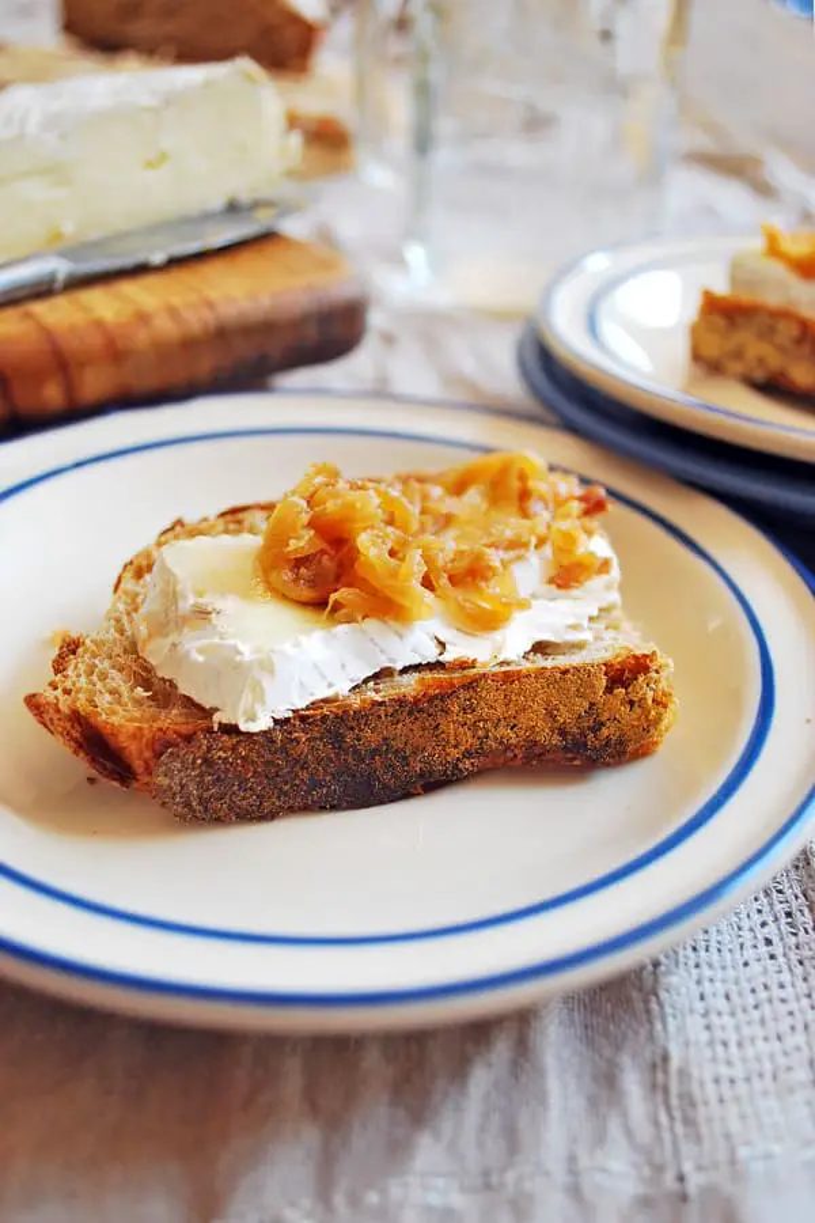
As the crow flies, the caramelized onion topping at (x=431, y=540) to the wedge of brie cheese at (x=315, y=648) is 38 millimetres.
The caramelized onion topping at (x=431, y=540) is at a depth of 387 millimetres.
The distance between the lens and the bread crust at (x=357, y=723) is 370 millimetres.
